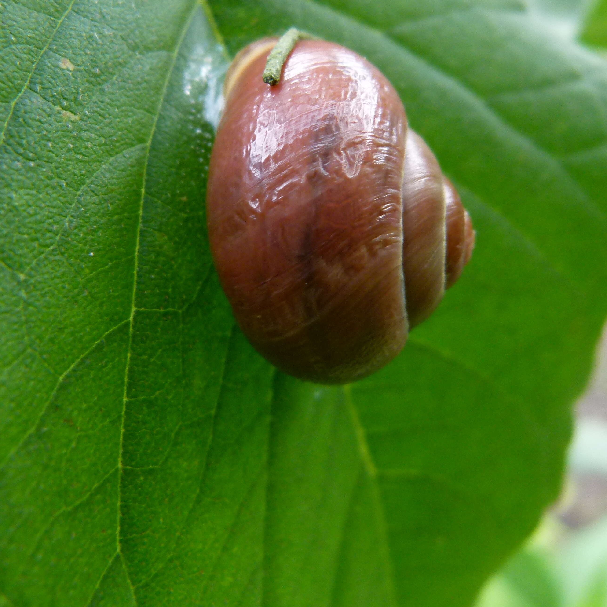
1. How far into the scene is the glossy brown shell, counting from the camera?
~0.07 metres.
2. Need the glossy brown shell's length.
~0.02 metres.
